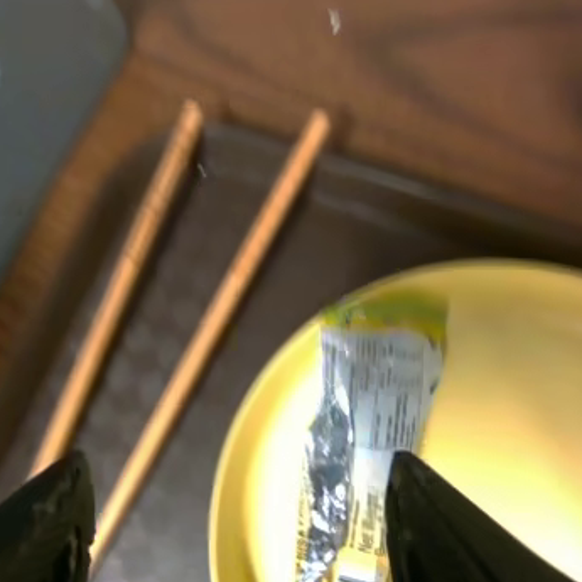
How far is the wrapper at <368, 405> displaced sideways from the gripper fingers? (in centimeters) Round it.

4 cm right

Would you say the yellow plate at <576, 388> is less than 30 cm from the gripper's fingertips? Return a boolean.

True

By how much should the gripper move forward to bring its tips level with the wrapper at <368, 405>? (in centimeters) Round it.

Roughly 8 cm

